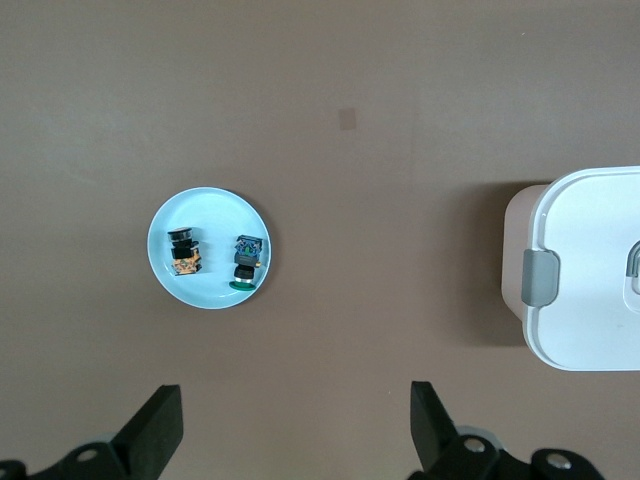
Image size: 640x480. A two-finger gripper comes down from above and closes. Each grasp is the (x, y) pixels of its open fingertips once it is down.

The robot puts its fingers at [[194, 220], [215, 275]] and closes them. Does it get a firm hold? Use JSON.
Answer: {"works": false, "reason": "slips"}

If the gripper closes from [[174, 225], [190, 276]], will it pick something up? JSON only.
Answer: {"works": true}

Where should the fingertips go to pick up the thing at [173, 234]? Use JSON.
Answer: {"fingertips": [[179, 221], [198, 276]]}

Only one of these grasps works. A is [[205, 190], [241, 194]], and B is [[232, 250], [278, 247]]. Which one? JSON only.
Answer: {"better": "B", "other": "too_narrow"}

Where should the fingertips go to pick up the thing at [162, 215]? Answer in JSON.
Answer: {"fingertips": [[228, 275], [248, 303]]}

